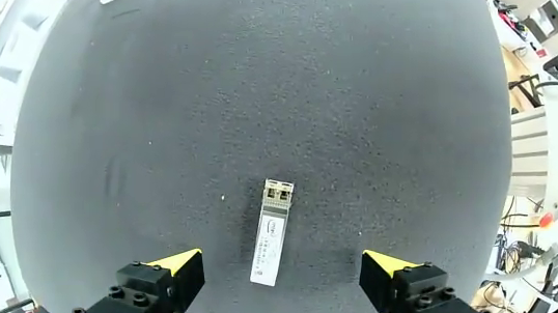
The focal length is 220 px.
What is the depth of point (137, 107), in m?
0.121
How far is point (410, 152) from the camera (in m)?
0.107
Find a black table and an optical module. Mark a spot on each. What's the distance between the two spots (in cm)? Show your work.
Black table: at (281, 55), depth ≈ 11.4 cm
Optical module: at (271, 232), depth ≈ 10.4 cm
Offset in the image plane ≈ 9.8 cm
Depth offset = 11.4 - 10.4 = 1.0 cm
Distance = sqrt(offset in the image plane^2 + depth offset^2) = sqrt(9.8^2 + 1.0^2) = 9.9 cm
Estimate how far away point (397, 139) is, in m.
0.107
